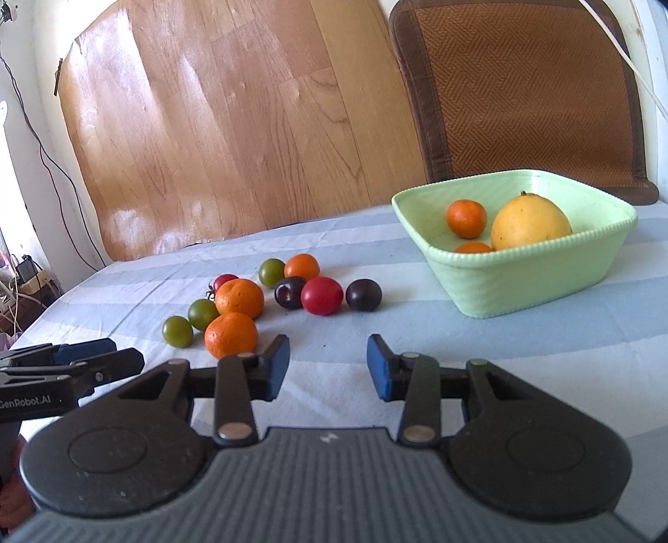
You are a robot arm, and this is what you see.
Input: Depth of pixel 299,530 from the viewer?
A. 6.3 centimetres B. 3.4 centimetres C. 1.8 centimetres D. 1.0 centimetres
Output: B. 3.4 centimetres
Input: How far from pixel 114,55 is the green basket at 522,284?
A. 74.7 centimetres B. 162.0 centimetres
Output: A. 74.7 centimetres
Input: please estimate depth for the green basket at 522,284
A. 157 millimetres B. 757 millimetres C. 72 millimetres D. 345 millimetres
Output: A. 157 millimetres
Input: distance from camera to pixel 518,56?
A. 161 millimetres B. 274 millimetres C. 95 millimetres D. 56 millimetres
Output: B. 274 millimetres
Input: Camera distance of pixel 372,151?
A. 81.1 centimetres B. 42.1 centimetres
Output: B. 42.1 centimetres
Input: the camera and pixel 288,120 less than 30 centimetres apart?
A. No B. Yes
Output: A. No
